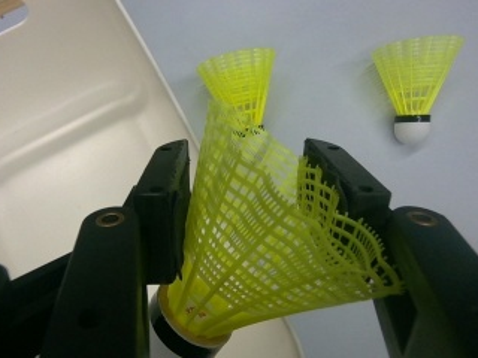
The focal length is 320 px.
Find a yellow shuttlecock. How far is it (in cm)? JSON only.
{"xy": [233, 72], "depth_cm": 23.7}
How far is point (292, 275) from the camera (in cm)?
7.9
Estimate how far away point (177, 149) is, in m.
0.108
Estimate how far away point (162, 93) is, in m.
0.286
